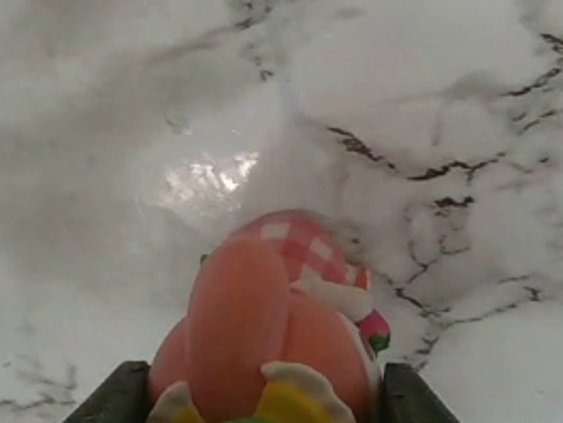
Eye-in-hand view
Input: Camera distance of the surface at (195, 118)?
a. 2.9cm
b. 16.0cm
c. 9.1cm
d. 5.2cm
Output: b
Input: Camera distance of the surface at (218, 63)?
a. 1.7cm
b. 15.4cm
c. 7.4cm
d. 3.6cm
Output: b
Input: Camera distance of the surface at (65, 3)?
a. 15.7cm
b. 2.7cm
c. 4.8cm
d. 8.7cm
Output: a
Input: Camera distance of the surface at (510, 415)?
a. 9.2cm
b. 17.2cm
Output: b
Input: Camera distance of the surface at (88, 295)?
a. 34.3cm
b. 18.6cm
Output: b
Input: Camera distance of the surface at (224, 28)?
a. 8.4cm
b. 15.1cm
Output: b
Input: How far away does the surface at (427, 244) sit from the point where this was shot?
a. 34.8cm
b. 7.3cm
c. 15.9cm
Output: c
